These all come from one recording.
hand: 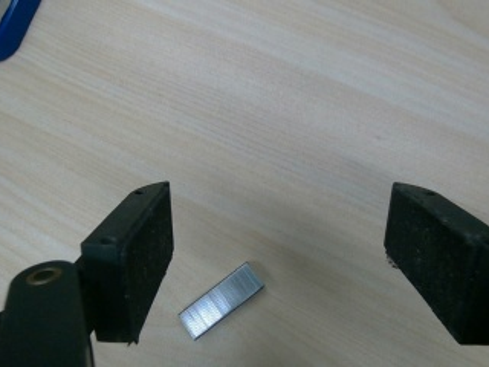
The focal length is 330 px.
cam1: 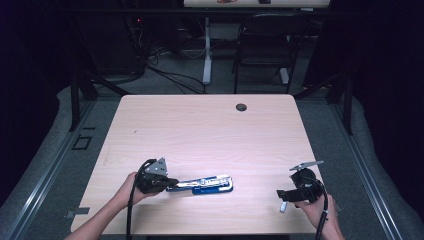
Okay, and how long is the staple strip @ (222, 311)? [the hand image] ~1.4 in
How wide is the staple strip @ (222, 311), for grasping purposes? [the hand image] ~0.5 in
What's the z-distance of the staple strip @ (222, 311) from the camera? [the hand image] ~5.5 in
